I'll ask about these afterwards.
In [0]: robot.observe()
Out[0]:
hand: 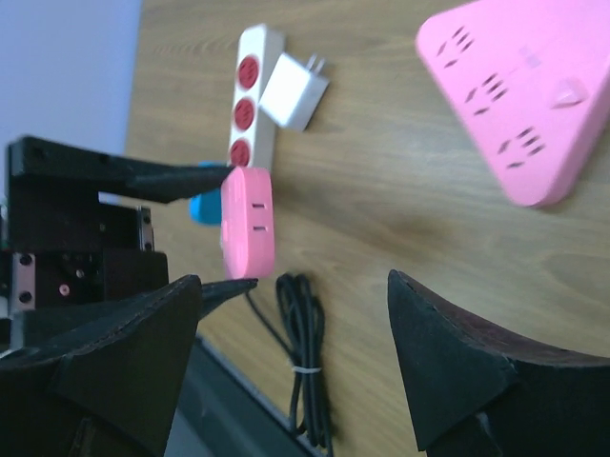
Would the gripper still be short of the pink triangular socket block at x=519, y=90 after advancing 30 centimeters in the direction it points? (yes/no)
No
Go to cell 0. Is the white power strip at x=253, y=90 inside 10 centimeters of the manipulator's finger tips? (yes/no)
No
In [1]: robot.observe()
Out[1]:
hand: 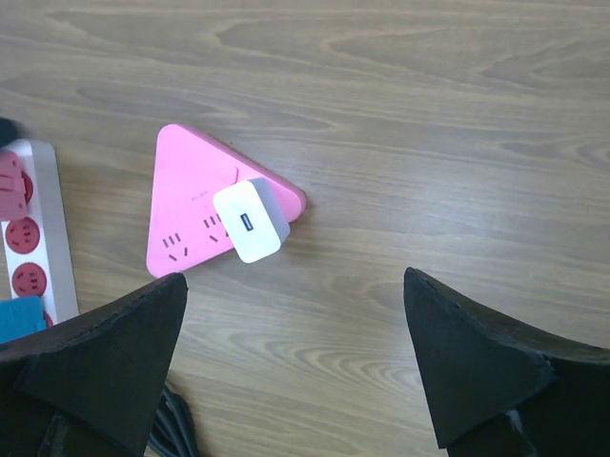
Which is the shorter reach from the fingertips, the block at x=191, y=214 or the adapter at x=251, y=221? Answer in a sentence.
If you compare the block at x=191, y=214 and the adapter at x=251, y=221, the one nearest the gripper jaws is the adapter.
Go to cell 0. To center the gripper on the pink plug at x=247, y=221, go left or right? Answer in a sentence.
The side of the gripper that the pink plug at x=247, y=221 is on is the left.
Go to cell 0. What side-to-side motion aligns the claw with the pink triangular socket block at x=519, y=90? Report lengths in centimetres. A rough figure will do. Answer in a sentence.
Measured left/right from the fingertips, the pink triangular socket block at x=519, y=90 sits 13 centimeters to the right.
